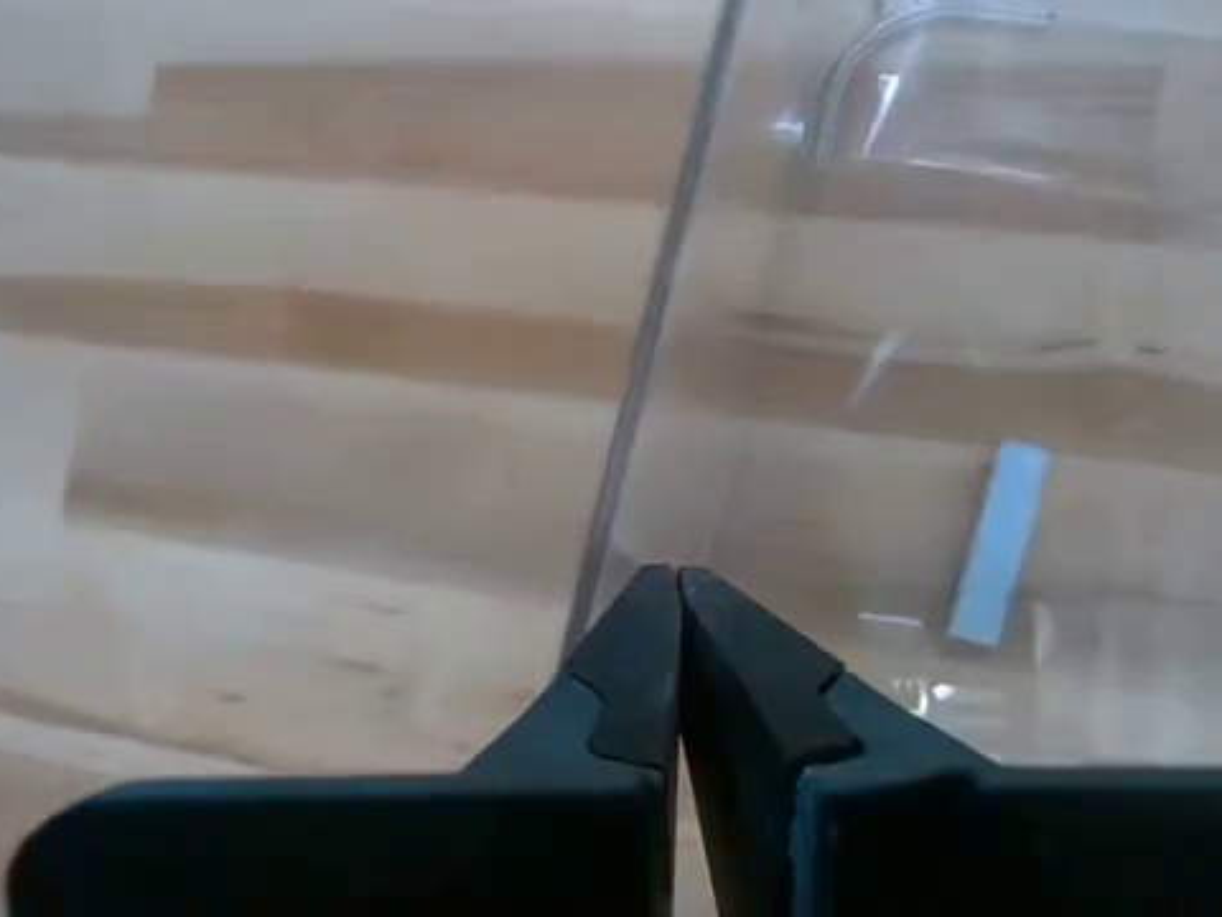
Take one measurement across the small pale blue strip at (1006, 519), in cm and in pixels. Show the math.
Real size: about 4.1 cm
Opposite edges: (972, 643), (1028, 445)
Size in pixels = sqrt((1028 - 972)^2 + (643 - 445)^2) = 206 px
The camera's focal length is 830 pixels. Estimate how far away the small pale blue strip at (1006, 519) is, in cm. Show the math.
Depth = focal length * real size / size in pixels = 830 * 4.1 / 206 = 16.5 cm
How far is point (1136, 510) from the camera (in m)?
0.161
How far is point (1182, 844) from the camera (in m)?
0.036
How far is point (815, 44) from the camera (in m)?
0.178
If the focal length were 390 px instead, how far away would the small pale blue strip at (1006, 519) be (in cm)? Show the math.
Depth = focal length * real size / size in pixels = 390 * 4.1 / 206 = 7.8 cm
